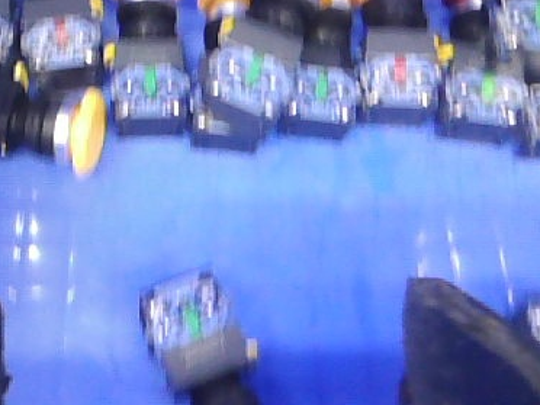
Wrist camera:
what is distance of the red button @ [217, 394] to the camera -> 279 millimetres or so.
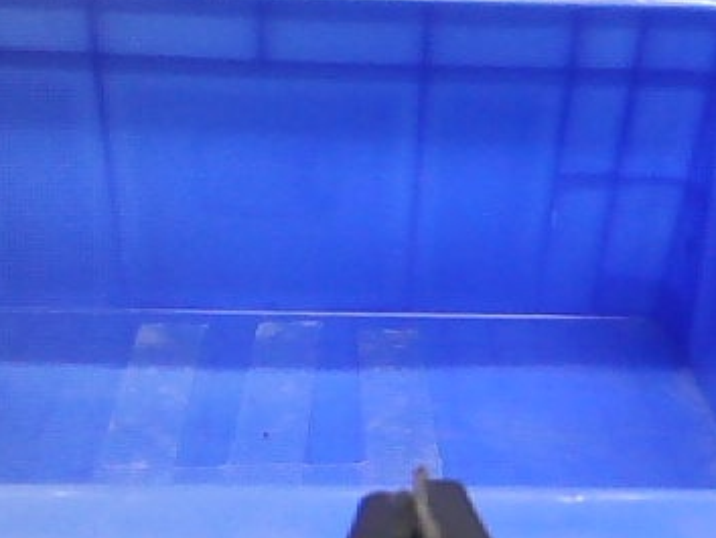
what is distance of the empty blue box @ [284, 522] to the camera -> 148 millimetres or so.
